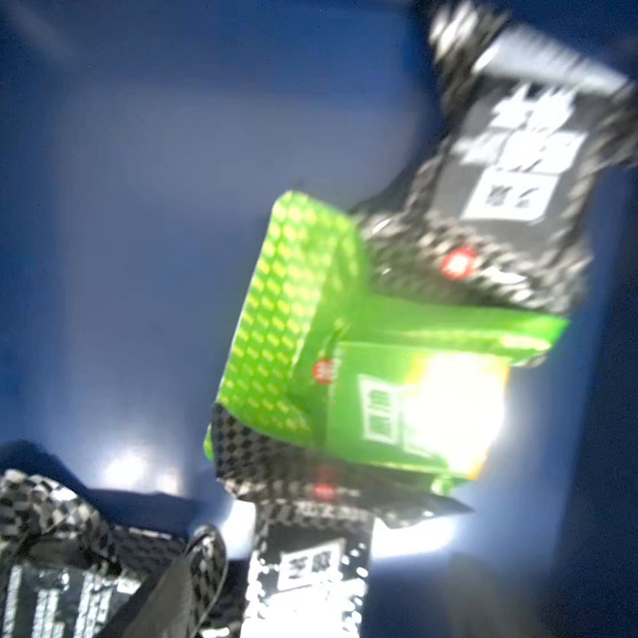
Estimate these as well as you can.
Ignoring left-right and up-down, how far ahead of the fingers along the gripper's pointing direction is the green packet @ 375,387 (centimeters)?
1.7 centimeters
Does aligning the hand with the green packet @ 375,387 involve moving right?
yep
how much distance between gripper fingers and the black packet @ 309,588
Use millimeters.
14 millimeters
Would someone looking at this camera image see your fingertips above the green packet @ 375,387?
nope
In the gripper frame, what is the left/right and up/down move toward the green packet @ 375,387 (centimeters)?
1.3 centimeters right; 3.8 centimeters up
